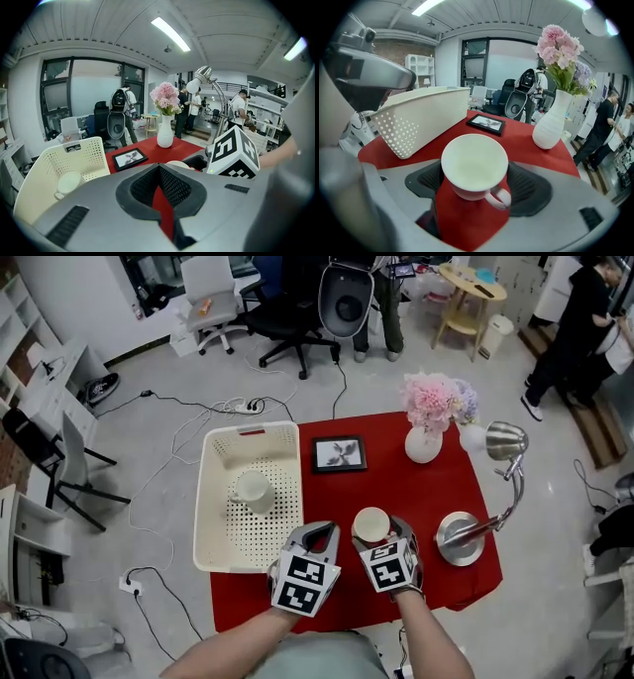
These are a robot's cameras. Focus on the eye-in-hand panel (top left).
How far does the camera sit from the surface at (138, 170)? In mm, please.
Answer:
77 millimeters
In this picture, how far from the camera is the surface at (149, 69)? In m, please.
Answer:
2.459 meters
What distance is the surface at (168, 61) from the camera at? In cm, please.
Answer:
246.9 centimeters
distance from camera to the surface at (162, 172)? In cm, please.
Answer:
8.6 centimeters
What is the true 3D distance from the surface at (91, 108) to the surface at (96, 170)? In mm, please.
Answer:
2440 millimeters
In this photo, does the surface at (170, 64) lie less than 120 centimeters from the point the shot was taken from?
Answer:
No
